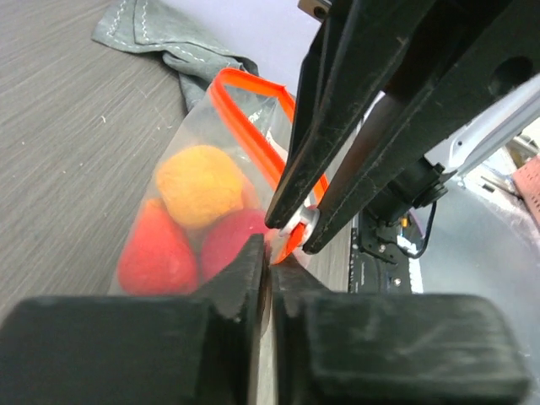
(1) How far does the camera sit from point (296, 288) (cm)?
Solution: Around 9 cm.
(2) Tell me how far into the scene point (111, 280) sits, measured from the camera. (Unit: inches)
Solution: Around 13 in.
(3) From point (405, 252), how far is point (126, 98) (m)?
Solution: Around 0.50 m.
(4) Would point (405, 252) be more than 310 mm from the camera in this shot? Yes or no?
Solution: Yes.
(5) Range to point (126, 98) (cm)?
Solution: Around 49 cm.
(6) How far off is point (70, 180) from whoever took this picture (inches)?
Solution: Around 15 in.
